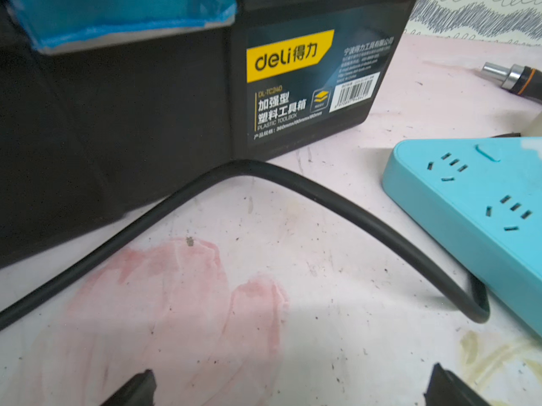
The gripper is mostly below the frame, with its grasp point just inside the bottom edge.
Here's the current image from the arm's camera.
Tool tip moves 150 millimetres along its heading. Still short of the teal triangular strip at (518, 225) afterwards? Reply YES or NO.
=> NO
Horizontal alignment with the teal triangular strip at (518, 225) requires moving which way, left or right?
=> Horizontally, the teal triangular strip at (518, 225) is offset from the gripper to the right.
